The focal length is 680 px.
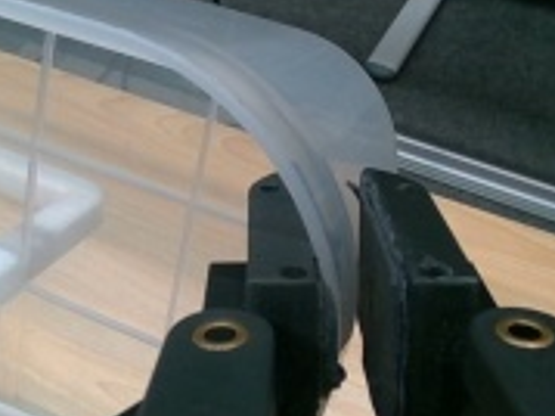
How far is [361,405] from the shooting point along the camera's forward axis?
1.070 ft

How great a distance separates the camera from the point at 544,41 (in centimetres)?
153.3

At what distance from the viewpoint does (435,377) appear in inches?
3.14

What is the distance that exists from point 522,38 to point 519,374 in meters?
1.620

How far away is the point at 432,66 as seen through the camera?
147.0 centimetres

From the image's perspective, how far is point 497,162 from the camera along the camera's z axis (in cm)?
130.0

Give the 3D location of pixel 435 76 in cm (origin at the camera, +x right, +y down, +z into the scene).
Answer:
(34.4, -28.7, 145.2)

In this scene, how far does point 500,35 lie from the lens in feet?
5.054

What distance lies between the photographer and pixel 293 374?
8.1 cm

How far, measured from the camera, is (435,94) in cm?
141.5

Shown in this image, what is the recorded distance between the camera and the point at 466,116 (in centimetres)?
137.8

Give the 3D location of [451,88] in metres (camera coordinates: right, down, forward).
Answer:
(0.371, -0.256, 1.429)

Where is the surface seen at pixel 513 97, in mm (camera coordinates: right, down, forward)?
(499, -234, 1414)
